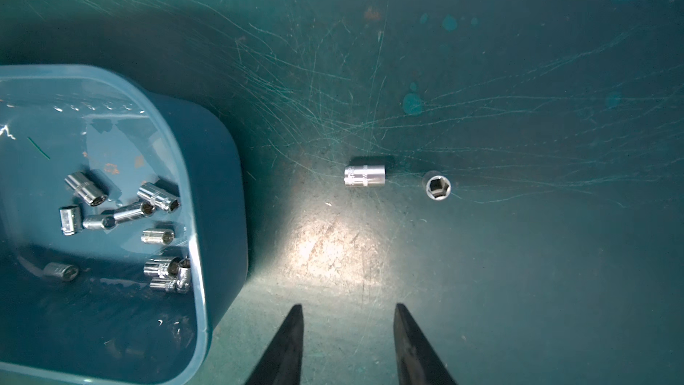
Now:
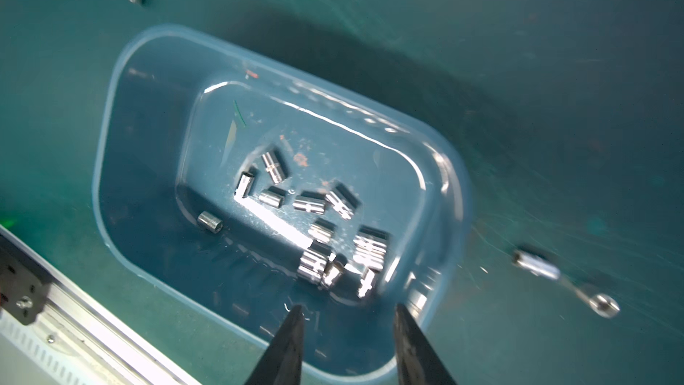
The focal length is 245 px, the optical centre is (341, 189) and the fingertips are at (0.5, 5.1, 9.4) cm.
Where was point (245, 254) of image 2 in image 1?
[106, 289]
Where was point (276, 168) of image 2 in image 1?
[85, 188]
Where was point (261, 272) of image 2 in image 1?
[129, 302]
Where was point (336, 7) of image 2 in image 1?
out of view
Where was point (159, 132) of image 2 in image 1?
out of view
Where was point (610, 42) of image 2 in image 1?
out of view
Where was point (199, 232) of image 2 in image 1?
[59, 287]
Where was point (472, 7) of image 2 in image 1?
out of view
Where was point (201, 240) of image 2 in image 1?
[67, 294]
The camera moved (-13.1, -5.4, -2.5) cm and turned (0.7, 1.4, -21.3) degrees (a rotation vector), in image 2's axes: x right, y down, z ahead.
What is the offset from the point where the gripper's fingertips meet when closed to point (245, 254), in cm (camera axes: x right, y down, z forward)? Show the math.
In image 1: (106, 289)
Lens distortion: small
Corrected for the turn = (106, 289) rotated by (-0.7, -1.4, 21.3) degrees = (72, 199)
Shift in x = 72 - 245 = -173 px
Pixels from centre = 72 - 341 = -269 px
Depth = (focal length * move right - pixels from centre * move ahead) / shift = (245 * (-13.1) - (-269) * (-2.5)) / (-173) = (-3209.5 - 672.5) / (-173) = -3882 / (-173) = 22.4 cm
Right of the camera ~ -8.8 cm
Down from the camera ~ 5.5 cm
From the fingertips = (right, down, depth) - fingertips = (-8.8, 5.5, 22.4) - (0.5, 5.1, 9.4) = (-9.3, 0.4, 13.0) cm
Between the fingers? no
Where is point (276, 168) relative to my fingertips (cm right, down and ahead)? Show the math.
In image 1: (85, 188)
Lens distortion: small
Corrected for the turn = (85, 188) rotated by (-0.7, -1.4, 21.3) degrees = (91, 95)
Shift in x = 91 - 276 = -185 px
Pixels from centre = 91 - 341 = -250 px
Depth = (focal length * move right - pixels from centre * move ahead) / shift = (245 * (-13.1) - (-250) * (-2.5)) / (-185) = (-3209.5 - 625) / (-185) = -3834.5 / (-185) = 20.7 cm
Right of the camera ~ -5.5 cm
Down from the camera ~ -1.6 cm
From the fingertips = (right, down, depth) - fingertips = (-5.5, -1.6, 20.7) - (0.5, 5.1, 9.4) = (-6.0, -6.7, 11.3) cm
Between the fingers? no
